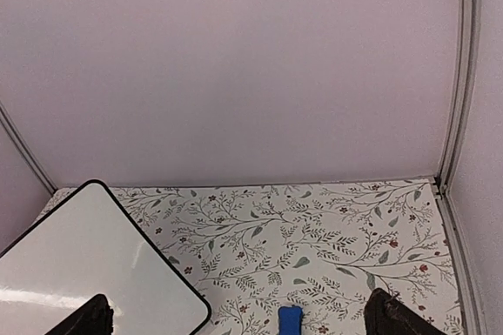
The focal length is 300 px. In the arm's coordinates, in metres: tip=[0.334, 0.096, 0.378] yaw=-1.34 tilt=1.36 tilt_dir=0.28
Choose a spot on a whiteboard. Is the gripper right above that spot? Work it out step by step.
Whiteboard: at (87, 251)
Spot straight below the gripper: below the image
Offset right in the image ≈ -0.285 m
Offset up in the image ≈ 0.199 m
Image right, in the arm's axes = (cos(yaw), sin(yaw)) = (cos(-1.34), sin(-1.34)) = (0.229, -0.973)
Image up, in the arm's axes = (-sin(yaw), cos(yaw)) = (0.973, 0.229)
Move = offset right × image right + offset up × image up = -0.285 × (0.229, -0.973) + 0.199 × (0.973, 0.229) = (0.128, 0.323) m
Goal = tip + move = (0.334, 0.096) + (0.128, 0.323) = (0.462, 0.419) m
Distance to move = √(0.128² + 0.323²) = 0.347 m
Lined up (within 0.02 m)? 0.347 ≥ 0.02, so no
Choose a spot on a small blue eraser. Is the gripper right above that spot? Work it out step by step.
Small blue eraser: at (290, 316)
Spot straight below the gripper: below the image
Offset right in the image ≈ -0.002 m
Offset up in the image ≈ 0.135 m
Image right, in the arm's axes = (cos(yaw), sin(yaw)) = (cos(-1.34), sin(-1.34)) = (0.229, -0.973)
Image up, in the arm's axes = (-sin(yaw), cos(yaw)) = (0.973, 0.229)
Move = offset right × image right + offset up × image up = -0.002 × (0.229, -0.973) + 0.135 × (0.973, 0.229) = (0.131, 0.033) m
Goal = tip + move = (0.334, 0.096) + (0.131, 0.033) = (0.465, 0.129) m
Distance to move = √(0.131² + 0.033²) = 0.135 m
Lined up (within 0.02 m)? 0.135 ≥ 0.02, so no
